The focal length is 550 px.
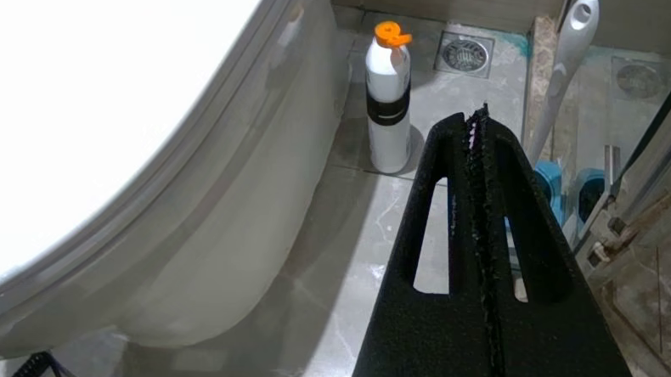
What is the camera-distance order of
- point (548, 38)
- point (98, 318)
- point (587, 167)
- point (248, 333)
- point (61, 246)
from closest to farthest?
point (61, 246) → point (98, 318) → point (587, 167) → point (248, 333) → point (548, 38)

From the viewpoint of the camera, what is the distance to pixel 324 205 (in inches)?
31.26

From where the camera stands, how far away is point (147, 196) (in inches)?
14.52

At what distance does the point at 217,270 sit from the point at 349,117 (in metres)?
0.33

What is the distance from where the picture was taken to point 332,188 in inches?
31.74

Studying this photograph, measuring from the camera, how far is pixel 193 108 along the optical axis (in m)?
0.38

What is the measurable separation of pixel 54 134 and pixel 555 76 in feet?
1.23

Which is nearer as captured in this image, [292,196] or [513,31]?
[292,196]

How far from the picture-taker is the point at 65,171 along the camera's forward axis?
1.232 feet

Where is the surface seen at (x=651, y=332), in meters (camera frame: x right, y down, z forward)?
(0.391, 0.180, 0.637)

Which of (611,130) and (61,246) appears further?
(611,130)

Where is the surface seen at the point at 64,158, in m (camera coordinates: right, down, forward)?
(-0.174, -0.021, 0.383)

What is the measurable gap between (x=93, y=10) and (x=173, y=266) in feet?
0.79

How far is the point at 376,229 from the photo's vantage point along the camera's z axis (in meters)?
0.77

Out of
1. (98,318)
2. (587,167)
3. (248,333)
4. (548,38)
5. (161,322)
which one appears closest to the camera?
(98,318)

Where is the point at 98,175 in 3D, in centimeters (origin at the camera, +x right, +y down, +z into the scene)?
(-14.5, -0.9, 36.5)

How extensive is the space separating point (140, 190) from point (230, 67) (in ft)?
0.35

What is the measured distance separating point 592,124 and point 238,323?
1.625 feet

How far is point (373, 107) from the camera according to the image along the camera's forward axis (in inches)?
27.17

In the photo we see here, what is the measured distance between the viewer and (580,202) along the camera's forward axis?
49.8 cm

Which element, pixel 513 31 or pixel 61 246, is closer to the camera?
pixel 61 246

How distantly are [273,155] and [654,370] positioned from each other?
528mm

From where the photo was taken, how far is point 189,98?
38.2 centimetres
